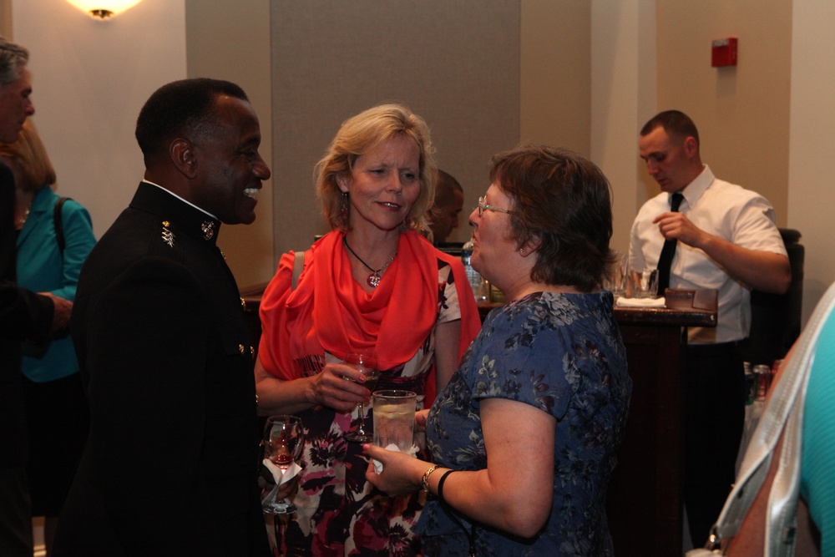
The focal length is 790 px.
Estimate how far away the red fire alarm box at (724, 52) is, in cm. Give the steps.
Opposite edges: (724, 38), (724, 67)
True size ~ 20.7 cm
Apparent size = 67 - 38 = 29 px
Depth = focal length * true size / apparent size = 790 * 20.7 / 29 = 563.9 cm
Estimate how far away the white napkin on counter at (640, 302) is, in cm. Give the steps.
Opposite edges: (615, 302), (665, 302)
True size ~ 20.1 cm
Apparent size = 665 - 615 = 50 px
Depth = focal length * true size / apparent size = 790 * 20.1 / 50 = 317.6 cm
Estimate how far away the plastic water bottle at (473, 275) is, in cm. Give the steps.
Opposite edges: (464, 243), (485, 302)
True size ~ 26.8 cm
Apparent size = sqrt((485 - 464)**2 + (302 - 243)**2) = 63 px
Depth = focal length * true size / apparent size = 790 * 26.8 / 63 = 336.1 cm
